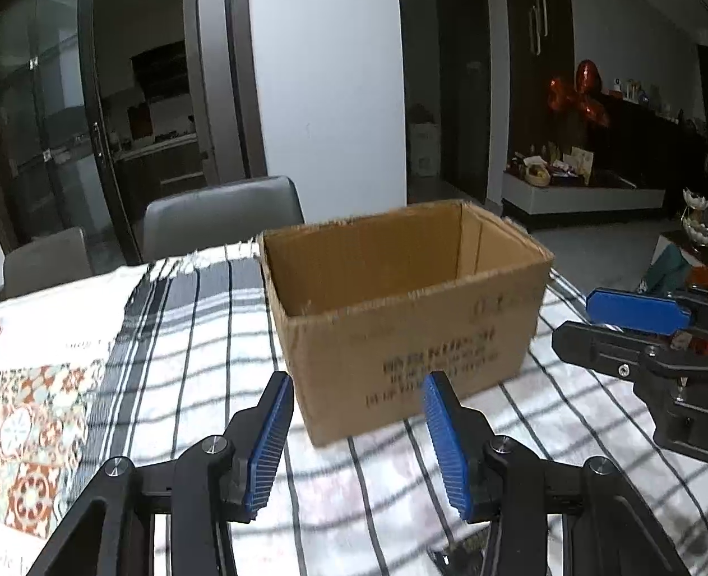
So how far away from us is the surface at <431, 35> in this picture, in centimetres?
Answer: 276.8 centimetres
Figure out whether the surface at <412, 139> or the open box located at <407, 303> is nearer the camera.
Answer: the open box located at <407, 303>
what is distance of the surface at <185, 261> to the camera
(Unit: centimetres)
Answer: 63.2 centimetres
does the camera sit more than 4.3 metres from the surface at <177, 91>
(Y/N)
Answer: N
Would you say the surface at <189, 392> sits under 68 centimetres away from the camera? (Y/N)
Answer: Y
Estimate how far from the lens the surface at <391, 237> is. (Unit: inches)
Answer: 14.3 inches
